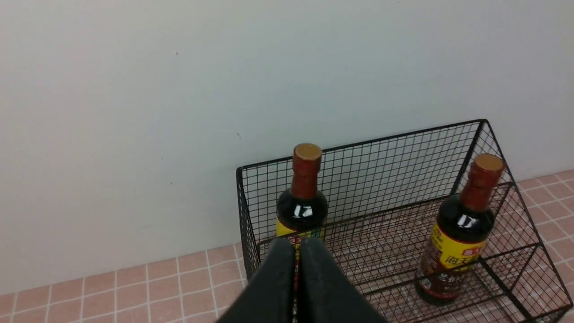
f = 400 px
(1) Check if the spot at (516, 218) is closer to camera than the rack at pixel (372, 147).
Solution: no
